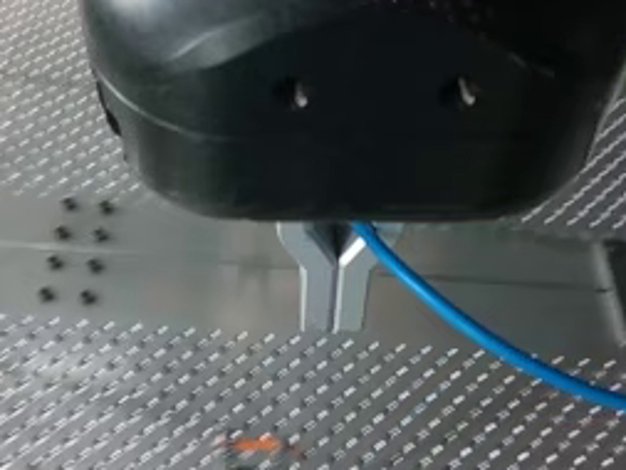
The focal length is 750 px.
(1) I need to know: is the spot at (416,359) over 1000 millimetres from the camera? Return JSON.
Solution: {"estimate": false}
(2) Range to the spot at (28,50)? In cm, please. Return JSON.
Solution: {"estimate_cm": 72.3}
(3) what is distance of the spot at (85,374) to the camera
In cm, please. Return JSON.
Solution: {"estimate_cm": 52.8}
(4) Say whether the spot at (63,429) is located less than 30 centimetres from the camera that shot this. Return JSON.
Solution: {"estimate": false}
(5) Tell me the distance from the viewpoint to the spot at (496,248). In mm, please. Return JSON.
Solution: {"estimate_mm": 647}
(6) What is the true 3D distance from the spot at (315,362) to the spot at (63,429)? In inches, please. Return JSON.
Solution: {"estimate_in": 7.3}
